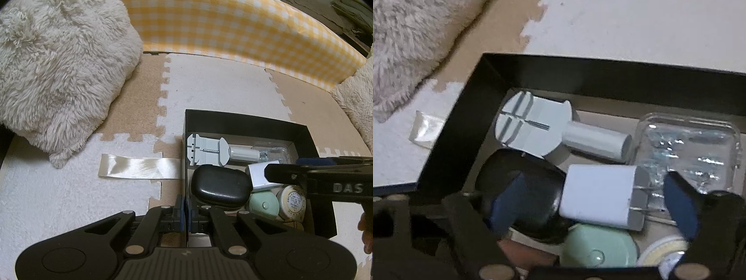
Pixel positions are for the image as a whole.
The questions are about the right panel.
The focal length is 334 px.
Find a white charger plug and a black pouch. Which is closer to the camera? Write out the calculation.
White charger plug: pixel (601, 199), depth ~ 18.0 cm
Black pouch: pixel (541, 196), depth ~ 20.1 cm
Comparison: 18.0 < 20.1
Closer: white charger plug
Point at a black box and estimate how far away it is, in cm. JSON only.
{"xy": [626, 77], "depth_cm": 20.8}
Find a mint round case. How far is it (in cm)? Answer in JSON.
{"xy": [599, 248], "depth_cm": 18.9}
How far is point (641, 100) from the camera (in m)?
0.22
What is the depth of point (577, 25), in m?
0.33
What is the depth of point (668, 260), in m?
0.17
